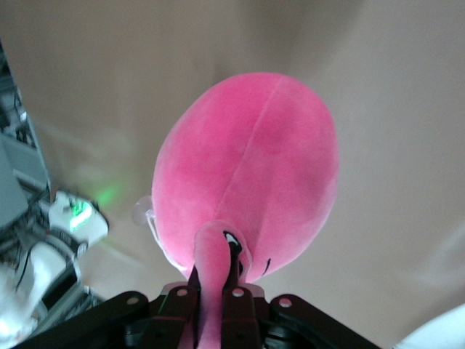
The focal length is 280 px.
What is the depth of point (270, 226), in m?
0.157
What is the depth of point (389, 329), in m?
0.748
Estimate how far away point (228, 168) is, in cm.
16.1
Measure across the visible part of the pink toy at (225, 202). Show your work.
Real span ≈ 14.1 cm
Edges: (173, 262), (318, 97)
Span in the image = √((318 − 173)² + (262 − 97)²) = 220 px
